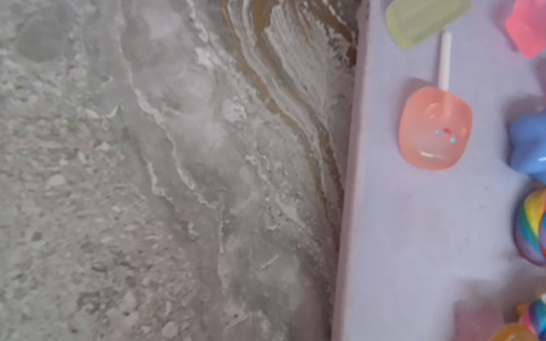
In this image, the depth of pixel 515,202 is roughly 4.5 inches.
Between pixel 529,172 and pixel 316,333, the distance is 3.3 inches.
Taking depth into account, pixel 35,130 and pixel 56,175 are 0.4 inches apart.
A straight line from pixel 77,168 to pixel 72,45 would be 1.1 inches long.
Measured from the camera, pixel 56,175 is 3.5 inches away.
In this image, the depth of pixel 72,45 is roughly 3.7 inches.
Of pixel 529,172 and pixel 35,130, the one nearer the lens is pixel 35,130.
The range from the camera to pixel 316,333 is 3.8 inches.
